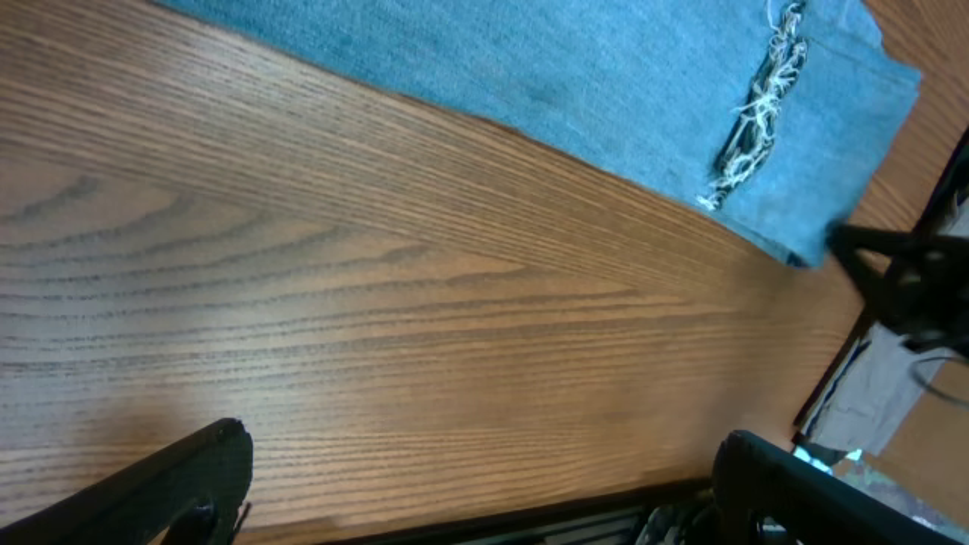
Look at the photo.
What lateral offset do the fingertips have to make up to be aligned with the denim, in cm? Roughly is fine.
7 to the right
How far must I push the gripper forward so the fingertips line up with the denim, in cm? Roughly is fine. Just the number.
22
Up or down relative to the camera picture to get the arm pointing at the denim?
up
